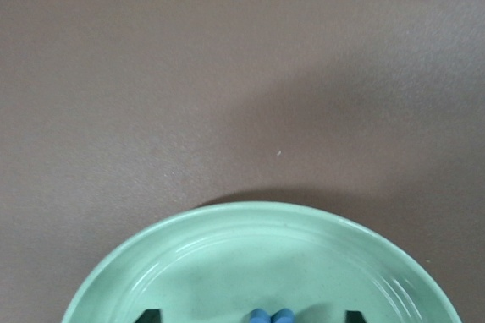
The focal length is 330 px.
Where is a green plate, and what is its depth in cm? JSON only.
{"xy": [212, 264], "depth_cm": 16.4}
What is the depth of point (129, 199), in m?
0.17
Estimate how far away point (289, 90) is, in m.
0.15
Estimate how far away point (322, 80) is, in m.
0.15
